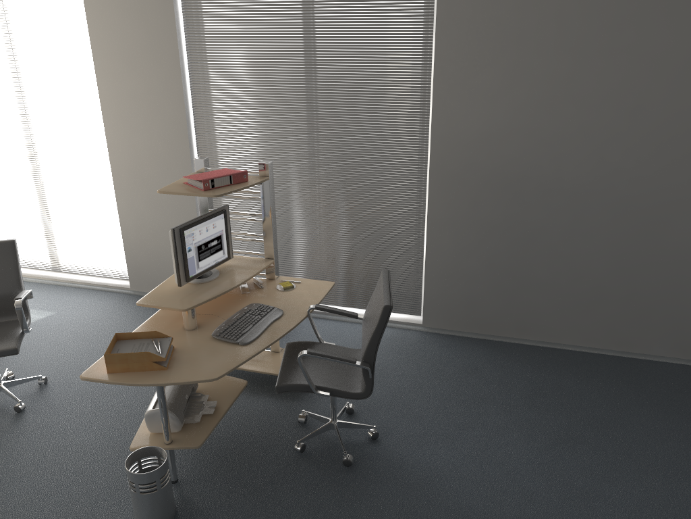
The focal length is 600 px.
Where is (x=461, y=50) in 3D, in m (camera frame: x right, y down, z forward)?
(0.80, -1.44, 4.12)

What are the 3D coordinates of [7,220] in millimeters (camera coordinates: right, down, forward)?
(-3331, -382, 5890)

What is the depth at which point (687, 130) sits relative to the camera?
3931 millimetres

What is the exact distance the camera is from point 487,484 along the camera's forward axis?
3.38 meters

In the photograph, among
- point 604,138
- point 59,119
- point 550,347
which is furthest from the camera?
point 59,119

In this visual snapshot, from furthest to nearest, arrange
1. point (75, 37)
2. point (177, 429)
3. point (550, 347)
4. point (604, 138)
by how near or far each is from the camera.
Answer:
point (75, 37) > point (550, 347) > point (604, 138) > point (177, 429)

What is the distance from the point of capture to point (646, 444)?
3677 millimetres

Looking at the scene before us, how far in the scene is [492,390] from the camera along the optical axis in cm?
421

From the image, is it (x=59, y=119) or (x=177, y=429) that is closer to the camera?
(x=177, y=429)

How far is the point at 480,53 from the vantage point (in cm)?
410

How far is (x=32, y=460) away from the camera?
360cm

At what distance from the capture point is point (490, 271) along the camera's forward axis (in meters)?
4.67

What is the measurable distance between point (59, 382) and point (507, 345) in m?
3.41

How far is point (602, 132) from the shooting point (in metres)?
4.08

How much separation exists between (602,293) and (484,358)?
1.01 m

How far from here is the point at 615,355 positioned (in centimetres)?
461

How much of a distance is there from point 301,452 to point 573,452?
1.65 meters

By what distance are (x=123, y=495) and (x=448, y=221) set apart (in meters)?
2.88

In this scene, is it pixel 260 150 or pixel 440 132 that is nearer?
pixel 440 132

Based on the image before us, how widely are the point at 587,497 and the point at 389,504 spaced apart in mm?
1092

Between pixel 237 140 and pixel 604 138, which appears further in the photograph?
pixel 237 140

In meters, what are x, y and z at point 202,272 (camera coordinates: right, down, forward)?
(-0.90, 0.08, 3.78)

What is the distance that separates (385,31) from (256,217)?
6.11 ft
